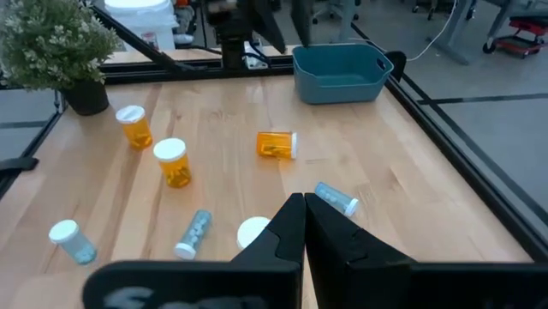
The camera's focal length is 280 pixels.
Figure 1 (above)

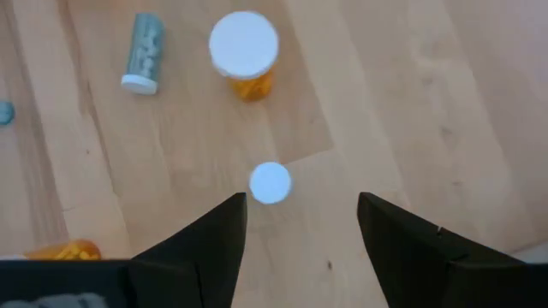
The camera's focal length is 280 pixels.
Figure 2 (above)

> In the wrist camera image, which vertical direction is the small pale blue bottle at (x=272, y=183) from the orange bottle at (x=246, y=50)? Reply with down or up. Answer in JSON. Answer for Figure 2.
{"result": "down"}
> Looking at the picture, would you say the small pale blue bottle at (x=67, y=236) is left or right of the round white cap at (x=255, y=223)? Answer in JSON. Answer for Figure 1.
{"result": "left"}
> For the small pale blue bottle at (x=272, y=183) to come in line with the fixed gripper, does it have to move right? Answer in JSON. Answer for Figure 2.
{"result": true}
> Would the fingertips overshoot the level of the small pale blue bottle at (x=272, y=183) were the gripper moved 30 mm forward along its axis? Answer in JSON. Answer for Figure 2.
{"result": false}
